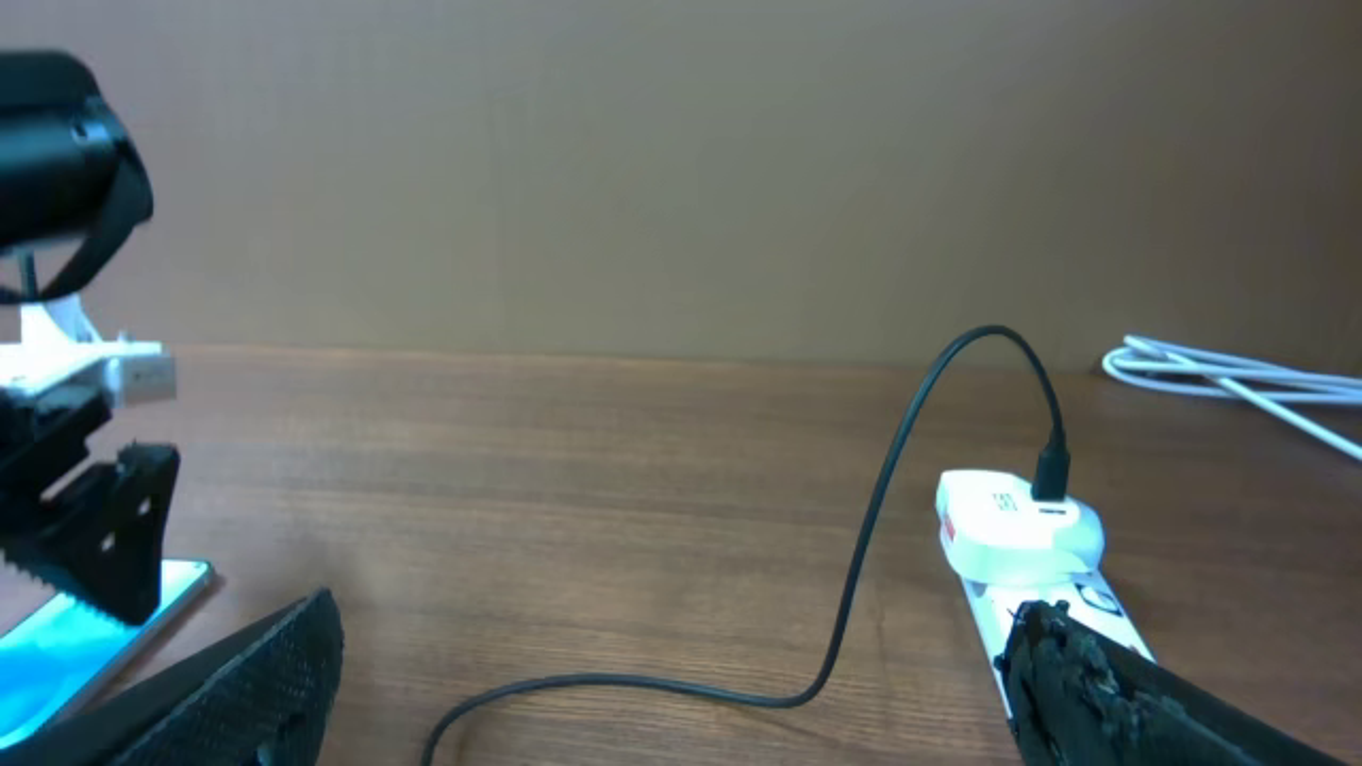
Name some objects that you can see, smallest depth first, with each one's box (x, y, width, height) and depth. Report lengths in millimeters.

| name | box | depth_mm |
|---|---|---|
| white power strip | [936, 470, 217, 192] | 324 |
| white charger plug | [936, 470, 168, 115] | 331 |
| white cable | [1102, 336, 260, 124] | 603 |

